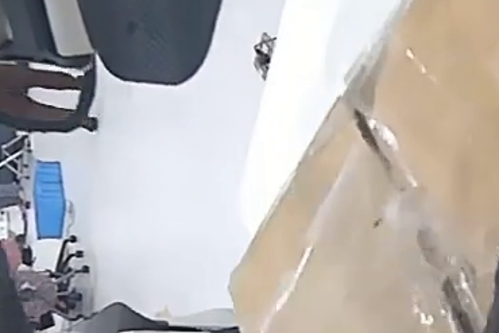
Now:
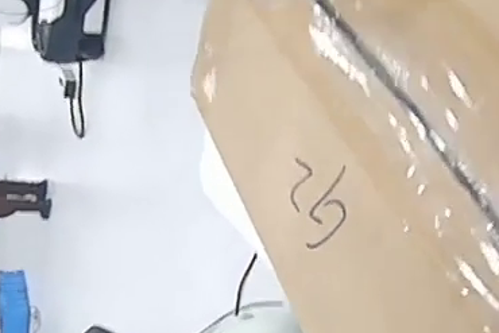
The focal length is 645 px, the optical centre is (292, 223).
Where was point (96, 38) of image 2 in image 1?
out of view
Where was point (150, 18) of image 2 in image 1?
out of view
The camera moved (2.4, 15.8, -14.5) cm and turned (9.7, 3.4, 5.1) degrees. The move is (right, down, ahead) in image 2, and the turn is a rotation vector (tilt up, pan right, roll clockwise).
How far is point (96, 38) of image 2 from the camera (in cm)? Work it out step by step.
In image 1: out of view, so can't triangulate
Depth by eye ≈ 336.7 cm
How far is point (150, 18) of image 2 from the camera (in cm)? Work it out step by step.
In image 1: out of view, so can't triangulate
Depth by eye ≈ 281.3 cm
